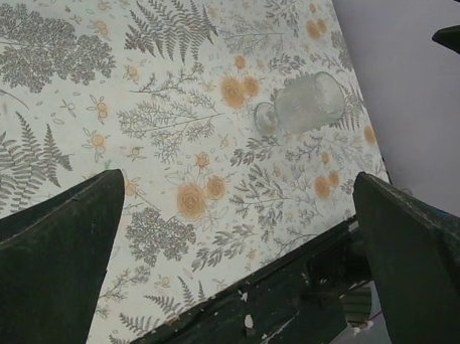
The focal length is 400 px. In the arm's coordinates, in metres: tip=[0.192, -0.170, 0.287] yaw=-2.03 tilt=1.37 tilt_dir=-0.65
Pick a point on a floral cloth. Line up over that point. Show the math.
Floral cloth: at (111, 58)
Going straight down, the gripper lands at: (17, 247)
Gap right in the image ≈ 0.047 m
Gap up in the image ≈ 0.206 m
Image right, in the arm's axes = (cos(yaw), sin(yaw)) = (cos(-2.03), sin(-2.03)) = (-0.443, -0.896)
Image up, in the arm's axes = (-sin(yaw), cos(yaw)) = (0.896, -0.443)
Move = gap right × image right + gap up × image up = 0.047 × (-0.443, -0.896) + 0.206 × (0.896, -0.443) = (0.164, -0.133) m
New position = tip + move = (0.192, -0.170) + (0.164, -0.133) = (0.356, -0.303) m
Distance to move = √(0.164² + (-0.133)²) = 0.211 m
Already lined up (within 0.02 m)? 0.211 ≥ 0.02, so no
